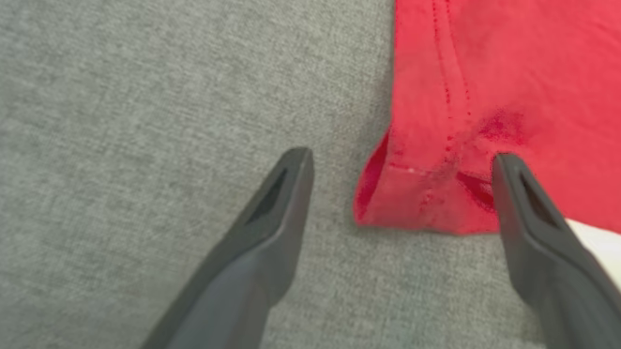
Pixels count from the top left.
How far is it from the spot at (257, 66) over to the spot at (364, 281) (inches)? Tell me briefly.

2 inches or so.

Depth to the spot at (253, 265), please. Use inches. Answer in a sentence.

The spot at (253, 265) sits about 3 inches away.

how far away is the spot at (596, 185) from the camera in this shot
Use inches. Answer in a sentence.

It's about 5 inches away.

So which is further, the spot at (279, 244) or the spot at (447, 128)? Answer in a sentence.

That would be the spot at (447, 128).

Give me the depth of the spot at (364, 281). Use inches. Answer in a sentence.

The camera is 4 inches from the spot at (364, 281).

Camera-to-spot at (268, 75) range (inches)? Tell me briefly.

Maybe 5 inches.

